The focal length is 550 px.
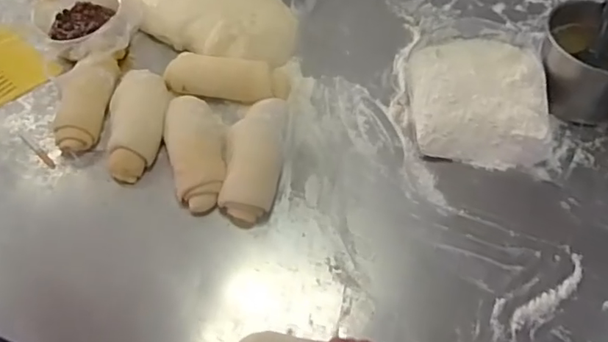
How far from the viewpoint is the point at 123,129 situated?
0.73 metres

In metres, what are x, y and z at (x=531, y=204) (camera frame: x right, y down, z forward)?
(0.283, 0.041, 0.721)

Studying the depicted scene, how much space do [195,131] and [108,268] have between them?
212mm

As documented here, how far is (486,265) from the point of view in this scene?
66.2 cm

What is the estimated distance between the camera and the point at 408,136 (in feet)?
2.53

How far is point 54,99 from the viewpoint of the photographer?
0.81 metres

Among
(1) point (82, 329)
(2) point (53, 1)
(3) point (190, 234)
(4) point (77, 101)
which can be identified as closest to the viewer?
(1) point (82, 329)

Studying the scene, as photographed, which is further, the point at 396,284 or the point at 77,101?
the point at 77,101

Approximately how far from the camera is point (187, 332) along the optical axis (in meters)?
0.62

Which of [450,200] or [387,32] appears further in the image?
[387,32]

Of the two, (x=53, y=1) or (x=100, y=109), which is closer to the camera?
(x=100, y=109)

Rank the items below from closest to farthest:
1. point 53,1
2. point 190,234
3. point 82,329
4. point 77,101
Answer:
point 82,329 < point 190,234 < point 77,101 < point 53,1

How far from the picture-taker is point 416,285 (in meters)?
0.65

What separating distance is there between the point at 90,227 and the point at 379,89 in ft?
1.50

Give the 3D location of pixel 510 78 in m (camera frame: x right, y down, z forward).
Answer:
(0.278, -0.127, 0.772)

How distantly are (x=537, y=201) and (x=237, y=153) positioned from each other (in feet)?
1.27

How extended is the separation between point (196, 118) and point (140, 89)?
102 millimetres

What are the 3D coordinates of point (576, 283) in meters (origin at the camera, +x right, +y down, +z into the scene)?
(0.304, 0.127, 0.649)

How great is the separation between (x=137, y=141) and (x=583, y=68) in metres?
0.60

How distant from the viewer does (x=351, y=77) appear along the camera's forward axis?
84.5cm

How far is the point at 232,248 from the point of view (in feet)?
2.19

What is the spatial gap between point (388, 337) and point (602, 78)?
1.469ft

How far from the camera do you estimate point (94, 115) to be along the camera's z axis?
0.75 m
